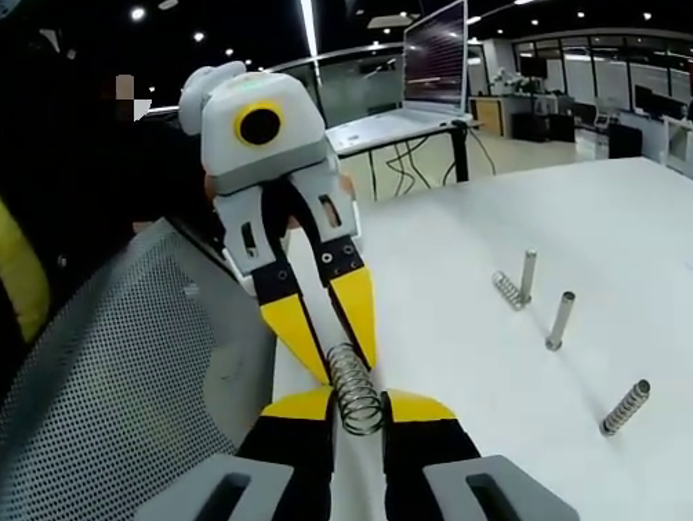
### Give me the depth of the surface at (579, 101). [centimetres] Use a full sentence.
The distance from the camera to the surface at (579, 101) is 373.6 cm.

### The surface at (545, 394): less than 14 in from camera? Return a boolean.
True

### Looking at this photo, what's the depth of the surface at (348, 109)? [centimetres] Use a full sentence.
Measured from the camera, the surface at (348, 109) is 539.8 cm away.

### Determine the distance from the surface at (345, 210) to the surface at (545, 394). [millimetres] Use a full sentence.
The direct distance between the surface at (345, 210) and the surface at (545, 394) works out to 208 mm.

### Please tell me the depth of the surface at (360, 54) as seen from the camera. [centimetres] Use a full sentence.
The depth of the surface at (360, 54) is 488.7 cm.

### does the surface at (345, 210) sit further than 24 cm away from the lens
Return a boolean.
False

